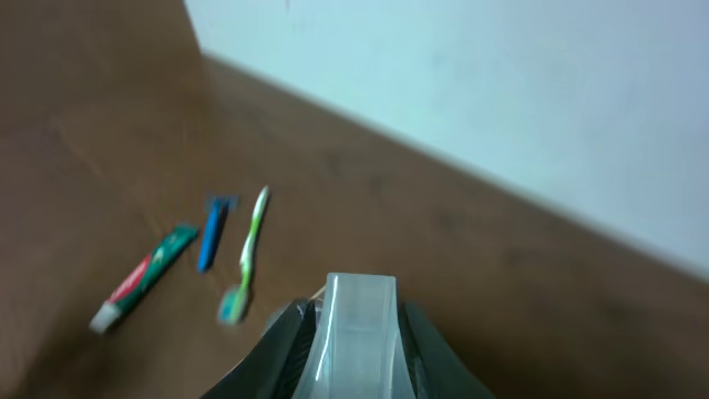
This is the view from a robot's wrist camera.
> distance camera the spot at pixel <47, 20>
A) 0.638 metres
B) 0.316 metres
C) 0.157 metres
A
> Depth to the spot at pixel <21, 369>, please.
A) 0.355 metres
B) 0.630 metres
A
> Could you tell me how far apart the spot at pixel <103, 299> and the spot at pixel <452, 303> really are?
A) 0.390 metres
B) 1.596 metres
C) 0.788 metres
A
